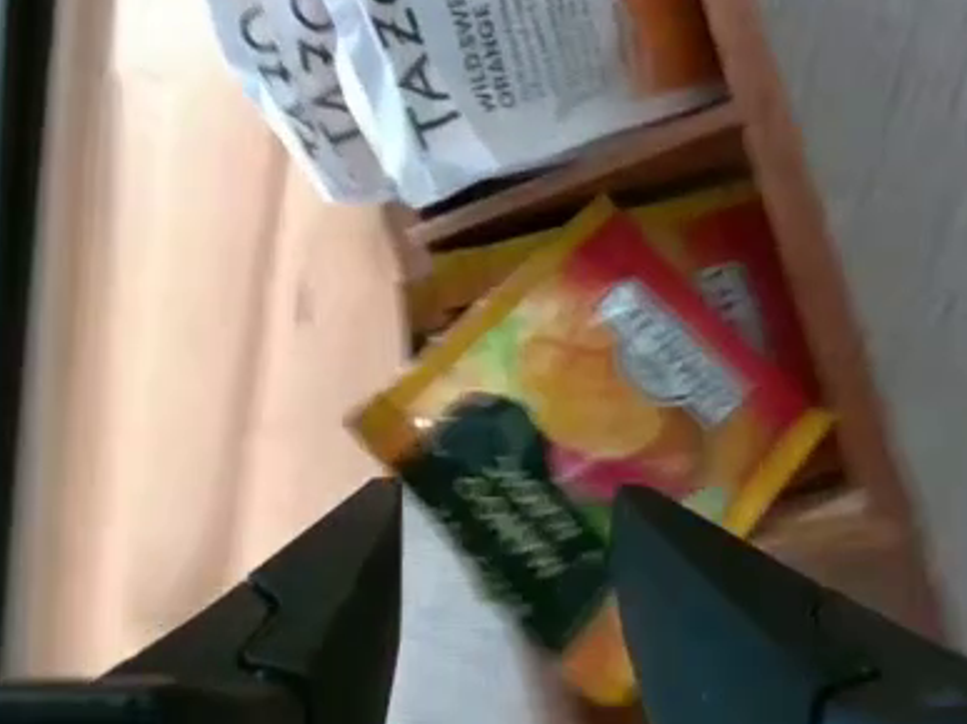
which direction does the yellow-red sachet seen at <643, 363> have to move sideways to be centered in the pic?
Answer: left
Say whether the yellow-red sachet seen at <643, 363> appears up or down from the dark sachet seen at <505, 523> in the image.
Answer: up
